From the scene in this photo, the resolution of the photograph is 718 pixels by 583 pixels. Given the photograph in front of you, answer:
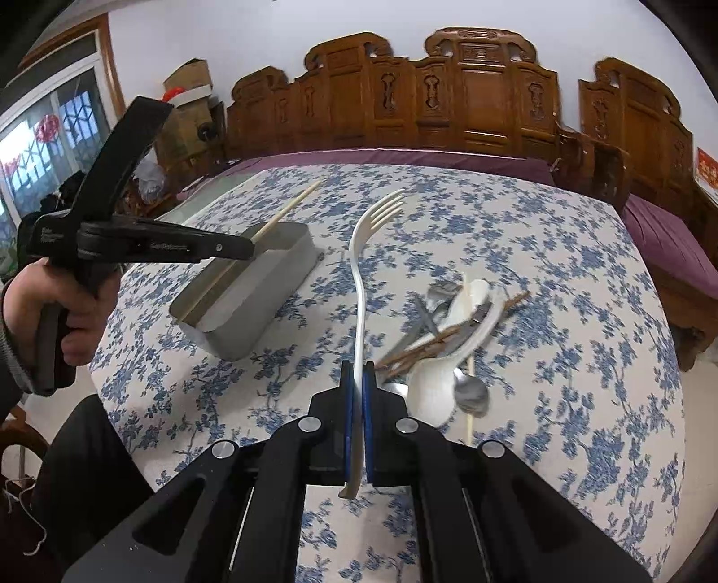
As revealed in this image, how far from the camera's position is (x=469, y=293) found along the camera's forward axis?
0.942ft

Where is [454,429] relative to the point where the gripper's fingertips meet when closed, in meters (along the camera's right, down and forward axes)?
(0.080, 0.069, 0.074)

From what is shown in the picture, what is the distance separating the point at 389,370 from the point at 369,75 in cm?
145.9

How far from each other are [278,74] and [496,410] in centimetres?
194.3

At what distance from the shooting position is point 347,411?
0.092m

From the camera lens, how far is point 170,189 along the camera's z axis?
1526mm

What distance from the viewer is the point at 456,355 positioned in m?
0.232

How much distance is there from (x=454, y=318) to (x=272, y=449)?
0.251 meters

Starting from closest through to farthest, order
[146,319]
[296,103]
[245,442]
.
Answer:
[245,442] → [146,319] → [296,103]

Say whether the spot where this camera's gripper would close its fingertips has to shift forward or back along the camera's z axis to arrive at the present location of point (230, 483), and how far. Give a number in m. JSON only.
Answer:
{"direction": "back", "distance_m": 0.073}

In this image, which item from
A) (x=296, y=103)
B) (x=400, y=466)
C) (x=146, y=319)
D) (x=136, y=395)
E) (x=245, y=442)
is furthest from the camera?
(x=296, y=103)

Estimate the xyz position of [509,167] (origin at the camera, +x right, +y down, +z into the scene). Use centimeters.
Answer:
(59.2, -53.0, 86.8)

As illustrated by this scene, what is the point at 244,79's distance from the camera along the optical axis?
1.336m

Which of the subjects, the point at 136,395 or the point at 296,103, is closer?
the point at 136,395

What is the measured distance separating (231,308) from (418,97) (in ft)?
4.162

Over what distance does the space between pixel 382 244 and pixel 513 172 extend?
0.798 meters

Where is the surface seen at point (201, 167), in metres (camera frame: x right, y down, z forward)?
(-1.123, -0.973, 1.585)

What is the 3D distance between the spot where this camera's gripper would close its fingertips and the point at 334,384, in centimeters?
13.5

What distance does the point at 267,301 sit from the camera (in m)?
0.316

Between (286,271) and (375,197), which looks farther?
(375,197)

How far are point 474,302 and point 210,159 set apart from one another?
208.9 cm

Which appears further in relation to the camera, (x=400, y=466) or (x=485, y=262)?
(x=485, y=262)

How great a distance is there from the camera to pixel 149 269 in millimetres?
518

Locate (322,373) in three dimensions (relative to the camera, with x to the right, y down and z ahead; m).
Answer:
(-0.034, 0.070, 0.266)

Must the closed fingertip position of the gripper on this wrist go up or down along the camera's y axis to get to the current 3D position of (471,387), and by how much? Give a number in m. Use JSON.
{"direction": "down", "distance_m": 0.036}

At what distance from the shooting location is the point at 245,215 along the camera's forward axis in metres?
0.585

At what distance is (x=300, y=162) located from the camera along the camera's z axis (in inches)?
49.85
